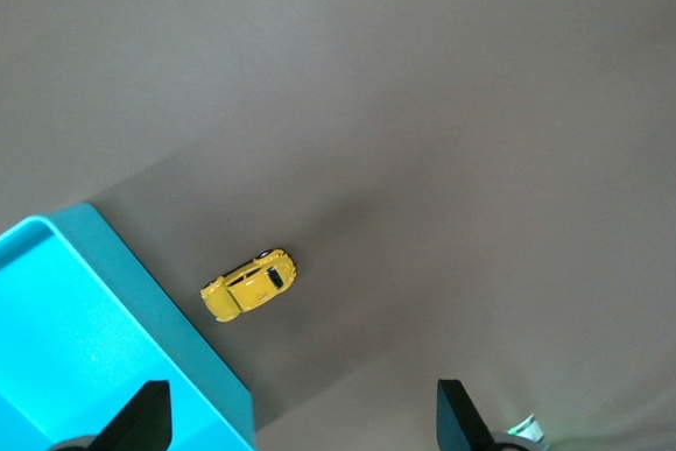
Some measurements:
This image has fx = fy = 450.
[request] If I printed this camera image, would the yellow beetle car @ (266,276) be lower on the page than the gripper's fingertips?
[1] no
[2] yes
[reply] 1
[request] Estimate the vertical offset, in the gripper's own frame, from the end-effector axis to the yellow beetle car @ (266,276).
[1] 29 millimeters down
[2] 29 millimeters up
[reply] 1
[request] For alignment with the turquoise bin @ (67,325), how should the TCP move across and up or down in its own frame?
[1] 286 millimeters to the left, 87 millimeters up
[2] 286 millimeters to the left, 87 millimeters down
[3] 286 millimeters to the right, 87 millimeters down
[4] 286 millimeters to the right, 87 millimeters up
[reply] 2
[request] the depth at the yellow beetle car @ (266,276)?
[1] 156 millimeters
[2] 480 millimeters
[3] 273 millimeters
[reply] 2
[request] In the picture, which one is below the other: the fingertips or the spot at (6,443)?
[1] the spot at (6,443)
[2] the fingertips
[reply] 1
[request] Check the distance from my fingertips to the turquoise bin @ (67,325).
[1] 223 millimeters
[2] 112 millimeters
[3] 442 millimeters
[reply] 3
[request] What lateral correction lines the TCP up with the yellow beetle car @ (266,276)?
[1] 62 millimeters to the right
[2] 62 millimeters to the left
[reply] 2
